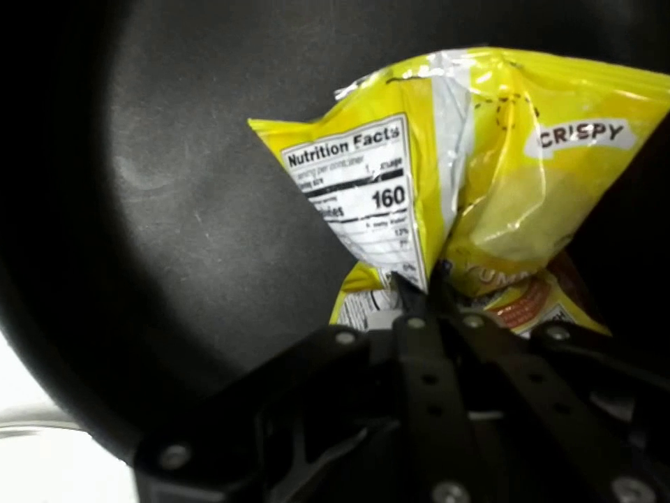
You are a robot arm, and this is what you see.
Give me the range from the camera to the yellow snack bag at (x=469, y=191).
Options: 28.0 in | 9.8 in | 5.8 in | 16.5 in
5.8 in

Give me the range from the camera to point (x=484, y=60).
Options: 11.2 in | 5.4 in
5.4 in

Distance of point (x=51, y=441) from the lens?
Options: 5.8 in | 18.4 in | 10.3 in | 32.9 in
10.3 in

depth check: point (x=502, y=265) vs point (x=188, y=378), which is farther
Options: point (x=188, y=378) | point (x=502, y=265)
point (x=188, y=378)

What's the distance to point (x=98, y=216) from the camera position?
Options: 19.3 in | 8.9 in
8.9 in

Estimate the distance from the camera to point (x=137, y=160).
Options: 8.8 in | 18.5 in
8.8 in

